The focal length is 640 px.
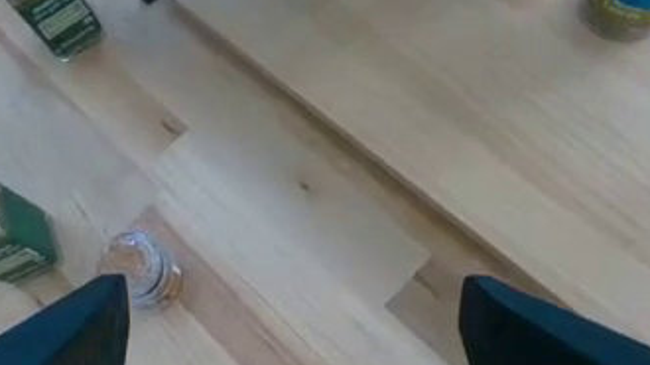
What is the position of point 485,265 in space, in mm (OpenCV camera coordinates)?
(94, 50, 398)

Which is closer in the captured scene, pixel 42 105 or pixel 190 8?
pixel 190 8

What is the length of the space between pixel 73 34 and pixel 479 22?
28.0 cm

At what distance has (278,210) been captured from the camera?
0.418 meters

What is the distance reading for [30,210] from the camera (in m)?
0.396

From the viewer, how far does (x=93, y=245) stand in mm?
418

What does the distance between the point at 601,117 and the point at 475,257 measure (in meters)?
0.105

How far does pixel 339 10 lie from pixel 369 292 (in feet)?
0.584

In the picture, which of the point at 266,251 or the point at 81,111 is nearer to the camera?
the point at 266,251

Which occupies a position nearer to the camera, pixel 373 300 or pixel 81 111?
pixel 373 300

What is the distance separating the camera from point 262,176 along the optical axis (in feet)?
1.399

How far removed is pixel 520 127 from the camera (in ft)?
1.244

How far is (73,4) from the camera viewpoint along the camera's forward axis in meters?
0.429

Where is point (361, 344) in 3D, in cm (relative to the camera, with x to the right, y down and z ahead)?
(2.0, 9.6, 38.7)

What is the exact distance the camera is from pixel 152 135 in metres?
0.443

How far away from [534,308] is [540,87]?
0.316m

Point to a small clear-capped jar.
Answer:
(144, 269)

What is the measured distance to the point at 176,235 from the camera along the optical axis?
0.416m
